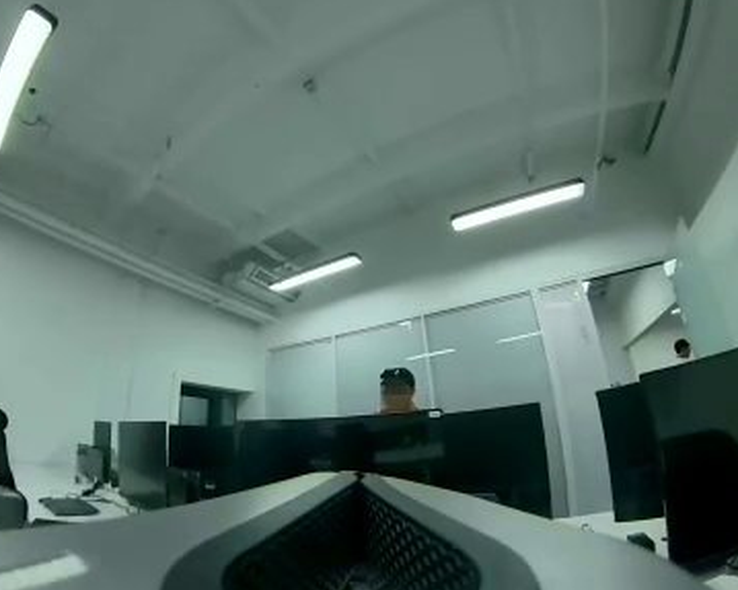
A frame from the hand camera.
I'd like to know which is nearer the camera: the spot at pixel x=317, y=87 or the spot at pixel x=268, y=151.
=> the spot at pixel x=317, y=87
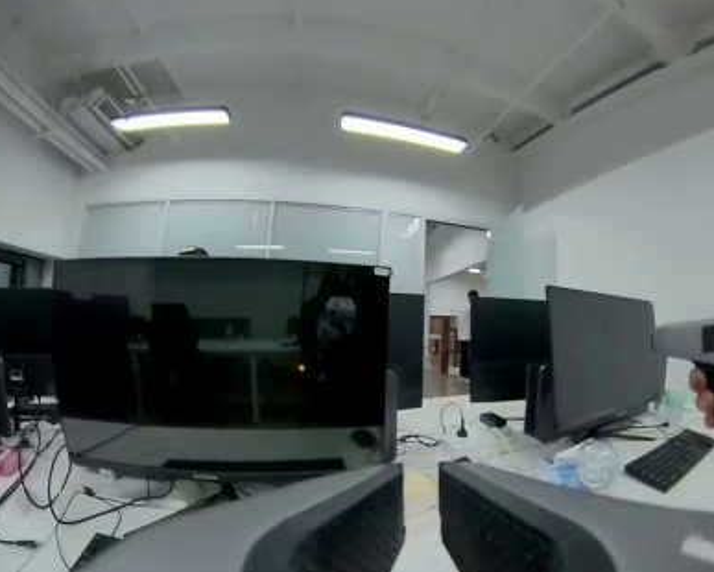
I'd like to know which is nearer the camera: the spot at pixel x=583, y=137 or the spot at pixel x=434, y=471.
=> the spot at pixel x=434, y=471
